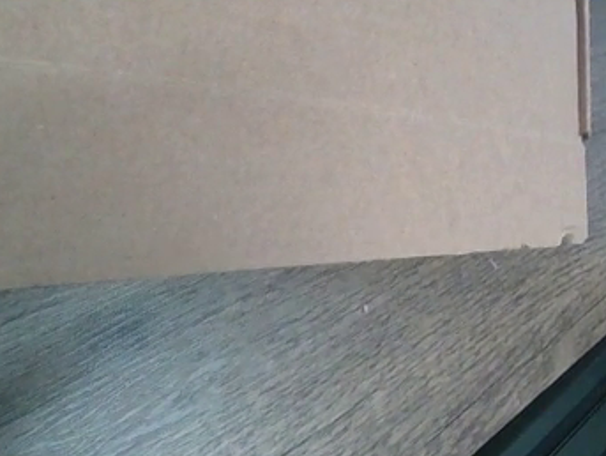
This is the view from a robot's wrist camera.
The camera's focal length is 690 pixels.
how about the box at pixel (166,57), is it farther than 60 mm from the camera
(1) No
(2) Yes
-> 2
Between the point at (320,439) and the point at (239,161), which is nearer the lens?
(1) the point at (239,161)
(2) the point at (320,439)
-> 1
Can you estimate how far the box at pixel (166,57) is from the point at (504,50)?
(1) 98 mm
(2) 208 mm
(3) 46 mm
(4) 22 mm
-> 1
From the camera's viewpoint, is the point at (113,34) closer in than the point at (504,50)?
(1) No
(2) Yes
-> 2
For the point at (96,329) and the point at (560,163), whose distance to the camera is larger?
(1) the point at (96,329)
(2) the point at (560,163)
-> 2
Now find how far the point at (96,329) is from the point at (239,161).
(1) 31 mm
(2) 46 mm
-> 2
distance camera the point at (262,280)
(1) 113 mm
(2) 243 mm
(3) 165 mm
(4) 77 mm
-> 3
